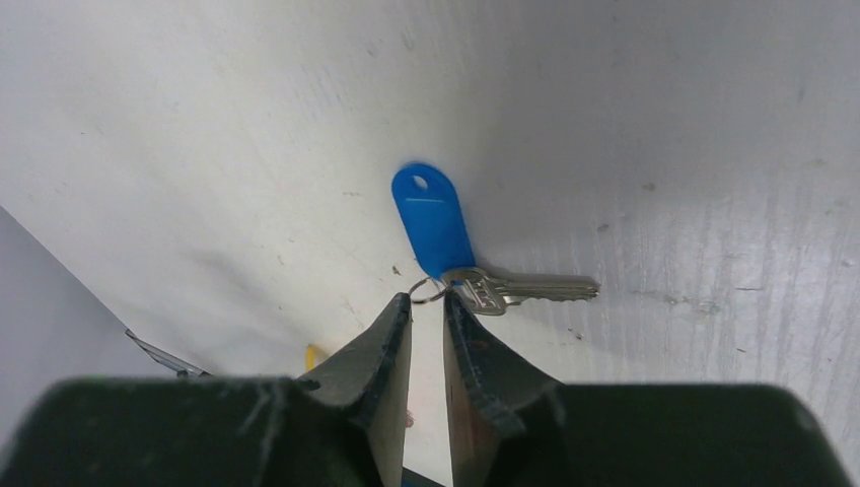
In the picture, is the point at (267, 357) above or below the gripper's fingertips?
below
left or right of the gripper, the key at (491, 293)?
right
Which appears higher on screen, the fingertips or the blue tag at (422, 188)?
the blue tag at (422, 188)
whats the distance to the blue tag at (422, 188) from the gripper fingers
39mm
